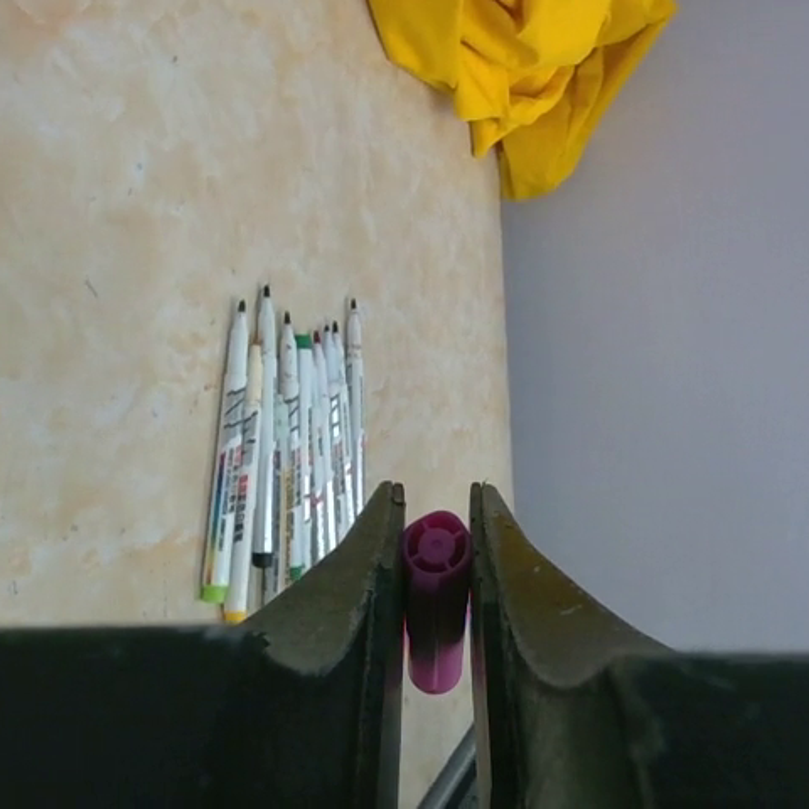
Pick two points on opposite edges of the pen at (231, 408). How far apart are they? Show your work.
Real size ≈ 13.4 cm
Endpoints: (213, 602), (242, 302)
Size in the image = √((242 - 213)² + (602 - 302)²) = 301 px
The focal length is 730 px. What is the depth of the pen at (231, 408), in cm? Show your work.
Distance from the camera = focal length × real size / size in the image = 730 × 13.4 / 301 = 32.5 cm
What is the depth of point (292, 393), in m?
0.366
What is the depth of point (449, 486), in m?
0.587
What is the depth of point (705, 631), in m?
0.768
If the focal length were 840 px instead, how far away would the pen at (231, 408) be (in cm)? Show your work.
Distance from the camera = focal length × real size / size in the image = 840 × 13.4 / 301 = 37.4 cm
